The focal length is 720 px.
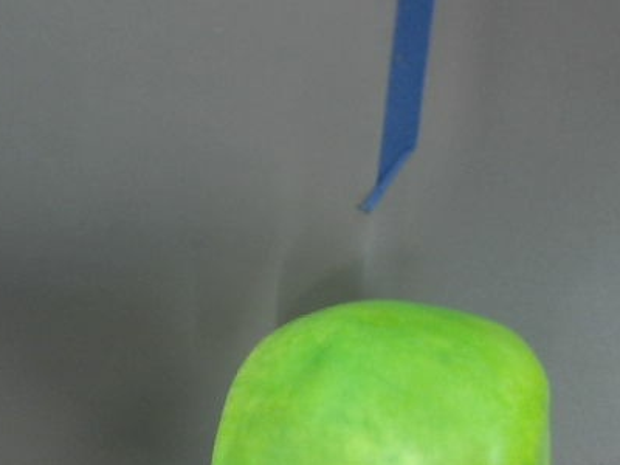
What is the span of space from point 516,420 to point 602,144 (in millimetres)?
94

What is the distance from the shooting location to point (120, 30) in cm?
18.5

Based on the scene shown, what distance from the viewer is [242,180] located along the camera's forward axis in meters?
0.195

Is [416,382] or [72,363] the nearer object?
[416,382]

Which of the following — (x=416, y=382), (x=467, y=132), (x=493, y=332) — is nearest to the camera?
(x=416, y=382)

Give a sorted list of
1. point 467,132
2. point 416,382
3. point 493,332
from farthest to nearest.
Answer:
point 467,132, point 493,332, point 416,382

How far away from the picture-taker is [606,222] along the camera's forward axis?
21.1 cm

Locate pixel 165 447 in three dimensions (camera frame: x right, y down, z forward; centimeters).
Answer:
(-4.2, 6.2, 20.2)

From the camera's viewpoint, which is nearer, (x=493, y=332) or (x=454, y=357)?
(x=454, y=357)

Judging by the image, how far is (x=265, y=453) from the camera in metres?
0.150

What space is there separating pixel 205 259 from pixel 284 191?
29 millimetres

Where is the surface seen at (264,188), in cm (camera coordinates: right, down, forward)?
(-1.3, -1.2, 19.6)

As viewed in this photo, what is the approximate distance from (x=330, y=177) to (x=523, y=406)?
0.258ft

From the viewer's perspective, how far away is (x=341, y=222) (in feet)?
0.658

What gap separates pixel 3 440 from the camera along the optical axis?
195mm

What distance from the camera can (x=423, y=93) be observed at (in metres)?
0.199

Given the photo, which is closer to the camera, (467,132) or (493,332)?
(493,332)

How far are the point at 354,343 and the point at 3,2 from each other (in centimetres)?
12.3

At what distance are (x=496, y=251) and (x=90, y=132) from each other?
117 millimetres

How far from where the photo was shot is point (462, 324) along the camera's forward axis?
172 mm

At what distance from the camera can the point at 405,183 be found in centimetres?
20.2

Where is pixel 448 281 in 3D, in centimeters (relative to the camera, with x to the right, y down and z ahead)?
(3.9, 1.4, 20.7)

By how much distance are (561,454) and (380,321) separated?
94 mm
